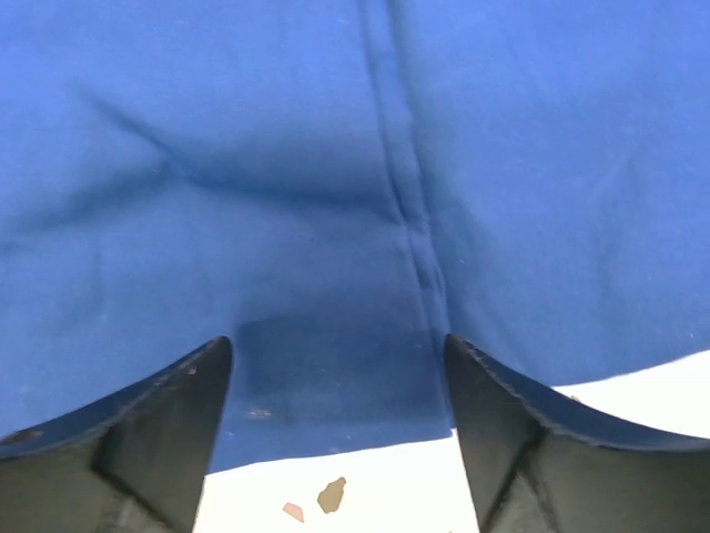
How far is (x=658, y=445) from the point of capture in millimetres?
56

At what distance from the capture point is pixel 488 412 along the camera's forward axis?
95 millimetres

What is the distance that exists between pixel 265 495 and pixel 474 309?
13.0cm

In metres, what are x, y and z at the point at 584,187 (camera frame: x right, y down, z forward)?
(0.090, -0.034, 0.174)

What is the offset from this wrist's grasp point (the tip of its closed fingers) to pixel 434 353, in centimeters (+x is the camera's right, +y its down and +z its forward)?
(3.5, 0.7, 1.5)

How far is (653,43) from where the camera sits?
16.6 cm

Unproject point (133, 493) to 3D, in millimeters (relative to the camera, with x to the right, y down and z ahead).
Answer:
(-42, 41, 79)

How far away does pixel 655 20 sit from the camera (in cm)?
16.5

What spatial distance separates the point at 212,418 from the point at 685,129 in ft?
0.671

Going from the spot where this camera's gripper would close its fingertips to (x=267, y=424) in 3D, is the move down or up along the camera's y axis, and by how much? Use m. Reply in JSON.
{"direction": "down", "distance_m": 0.036}

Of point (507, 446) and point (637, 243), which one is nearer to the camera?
point (507, 446)

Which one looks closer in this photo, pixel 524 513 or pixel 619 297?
pixel 524 513

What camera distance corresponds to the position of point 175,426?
3.81 inches

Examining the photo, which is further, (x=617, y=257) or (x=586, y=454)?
(x=617, y=257)

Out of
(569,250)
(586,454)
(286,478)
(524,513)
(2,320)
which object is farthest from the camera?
(286,478)

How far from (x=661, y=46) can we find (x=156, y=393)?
0.691ft

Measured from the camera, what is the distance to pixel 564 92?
16.6 cm

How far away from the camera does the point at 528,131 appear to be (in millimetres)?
165

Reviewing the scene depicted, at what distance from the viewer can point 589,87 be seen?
0.167 metres

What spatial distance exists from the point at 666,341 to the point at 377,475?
141 mm

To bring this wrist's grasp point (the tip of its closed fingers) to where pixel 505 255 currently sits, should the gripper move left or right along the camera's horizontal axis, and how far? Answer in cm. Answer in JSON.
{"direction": "right", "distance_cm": 6.5}

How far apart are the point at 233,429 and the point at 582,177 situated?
0.171m

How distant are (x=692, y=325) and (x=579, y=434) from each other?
157 mm

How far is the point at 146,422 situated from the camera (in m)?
0.084

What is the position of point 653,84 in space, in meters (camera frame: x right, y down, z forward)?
(0.115, -0.073, 0.169)

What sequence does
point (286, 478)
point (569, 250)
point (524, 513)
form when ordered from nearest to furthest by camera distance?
point (524, 513)
point (569, 250)
point (286, 478)

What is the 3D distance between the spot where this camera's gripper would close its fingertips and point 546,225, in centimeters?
9.6
